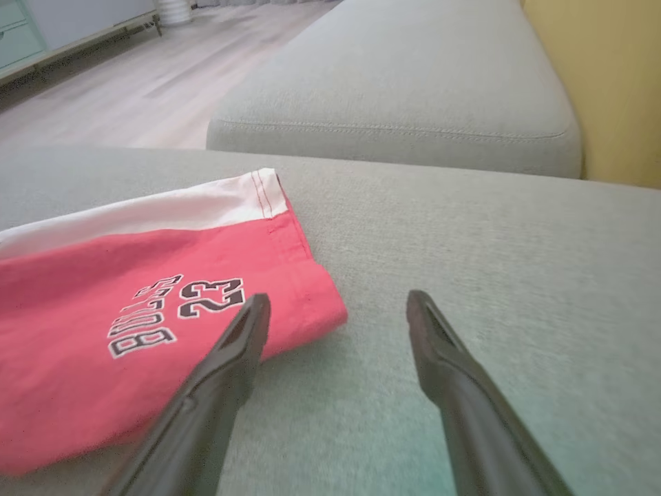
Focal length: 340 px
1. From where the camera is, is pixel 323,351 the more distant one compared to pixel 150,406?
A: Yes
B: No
A
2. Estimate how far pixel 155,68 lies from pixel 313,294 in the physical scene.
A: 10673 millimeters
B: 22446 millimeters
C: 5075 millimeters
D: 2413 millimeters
D
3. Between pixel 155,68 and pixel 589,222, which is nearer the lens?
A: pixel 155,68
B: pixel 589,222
B
